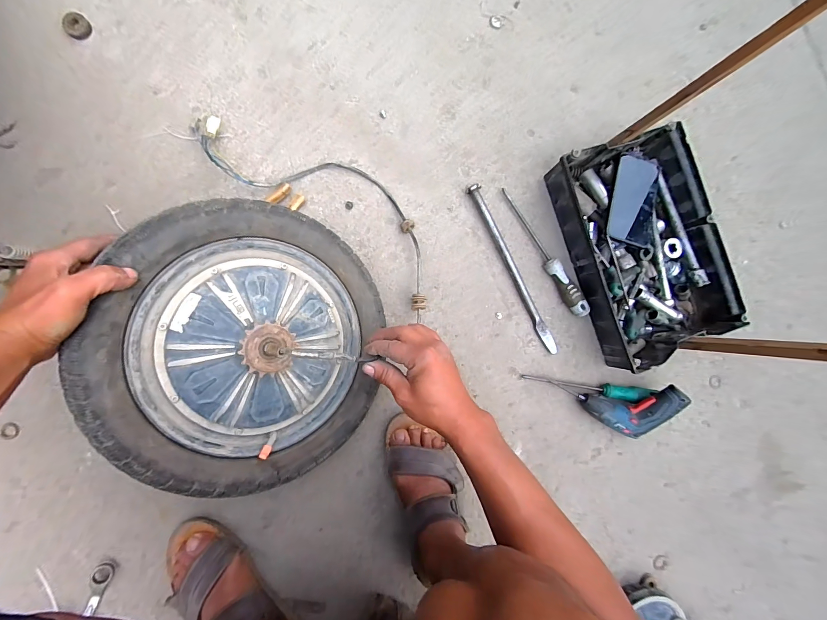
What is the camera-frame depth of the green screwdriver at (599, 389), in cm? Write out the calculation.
Opposite edges: (520, 377), (657, 392)
Actual span parallel to the image plane ~ 23.9 cm
Span in pixels = sqrt((657 - 520)**2 + (392 - 377)**2) = 138 px
Focal length ~ 360 px
Distance = focal length * actual span / span in pixels = 360 * 23.9 / 138 = 62.3 cm
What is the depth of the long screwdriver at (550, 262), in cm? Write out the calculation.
Opposite edges: (505, 189), (582, 317)
Actual span parallel to the image plane ~ 25.4 cm
Span in pixels = sqrt((582 - 505)**2 + (317 - 189)**2) = 149 px
Distance = focal length * actual span / span in pixels = 360 * 25.4 / 149 = 61.4 cm
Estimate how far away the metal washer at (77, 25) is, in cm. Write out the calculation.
Opposite edges: (61, 25), (92, 25)
Actual span parallel to the image plane ~ 4.6 cm
Span in pixels = 92 - 61 = 31 px
Distance = focal length * actual span / span in pixels = 360 * 4.6 / 31 = 53.4 cm
